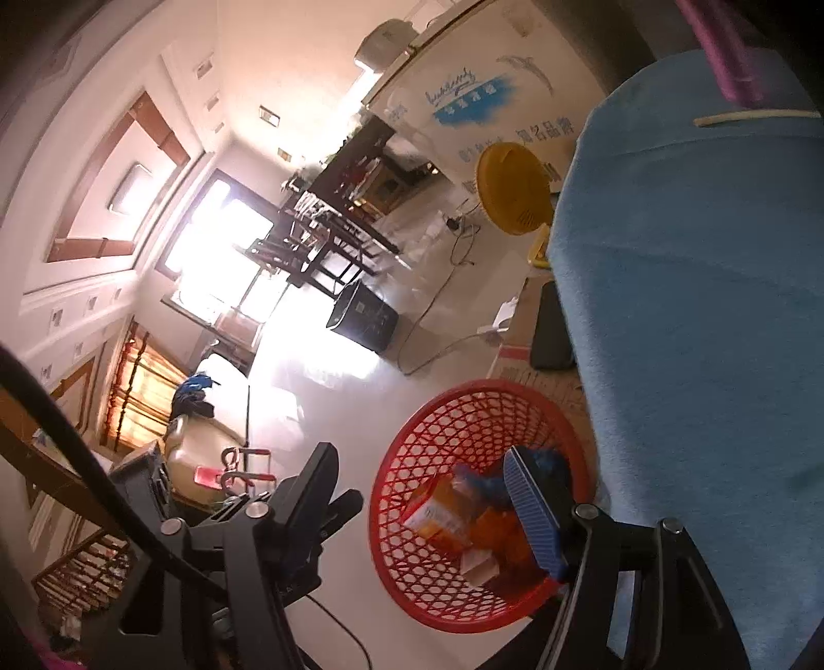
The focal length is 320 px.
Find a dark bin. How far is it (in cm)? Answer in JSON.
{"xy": [361, 317], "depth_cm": 148.1}
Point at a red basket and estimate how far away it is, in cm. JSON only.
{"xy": [473, 422], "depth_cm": 32.2}
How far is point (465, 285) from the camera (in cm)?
134.2
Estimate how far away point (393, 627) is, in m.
0.78
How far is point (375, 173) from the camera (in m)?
2.80
